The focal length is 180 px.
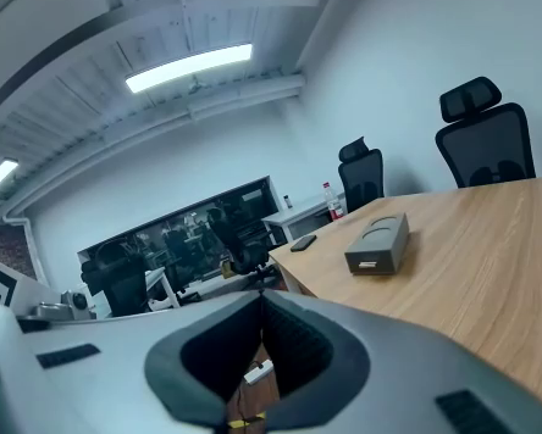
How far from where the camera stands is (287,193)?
9.613 feet

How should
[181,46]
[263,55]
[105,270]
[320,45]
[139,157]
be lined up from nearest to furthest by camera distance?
[105,270], [181,46], [320,45], [263,55], [139,157]

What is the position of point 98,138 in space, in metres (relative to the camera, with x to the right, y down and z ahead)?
(-2.131, -0.945, 1.637)

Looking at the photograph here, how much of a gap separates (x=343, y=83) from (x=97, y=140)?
9.901 ft

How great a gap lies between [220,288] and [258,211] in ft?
4.389

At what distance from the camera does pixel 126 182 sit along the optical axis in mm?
2342

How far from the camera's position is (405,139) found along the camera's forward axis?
1.415 metres

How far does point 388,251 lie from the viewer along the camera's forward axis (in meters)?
0.372

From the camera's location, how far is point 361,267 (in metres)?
0.425

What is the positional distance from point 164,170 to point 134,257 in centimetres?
188.6

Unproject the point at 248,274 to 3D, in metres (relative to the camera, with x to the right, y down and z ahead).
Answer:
(-0.328, 0.861, 2.682)

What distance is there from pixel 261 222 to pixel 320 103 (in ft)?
6.581

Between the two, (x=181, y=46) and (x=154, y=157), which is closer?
(x=181, y=46)

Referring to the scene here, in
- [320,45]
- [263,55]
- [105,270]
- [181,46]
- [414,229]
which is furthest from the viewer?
[263,55]

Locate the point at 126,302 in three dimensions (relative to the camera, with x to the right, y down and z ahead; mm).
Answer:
(-866, 540, 898)

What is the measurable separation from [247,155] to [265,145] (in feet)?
1.115

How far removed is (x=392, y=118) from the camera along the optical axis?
4.700 feet

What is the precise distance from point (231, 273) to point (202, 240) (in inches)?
27.50

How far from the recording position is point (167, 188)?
2.516 meters

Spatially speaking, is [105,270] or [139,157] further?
[139,157]

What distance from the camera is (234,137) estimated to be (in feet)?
8.845

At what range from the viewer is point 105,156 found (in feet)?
6.099

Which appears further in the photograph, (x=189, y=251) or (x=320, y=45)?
(x=189, y=251)
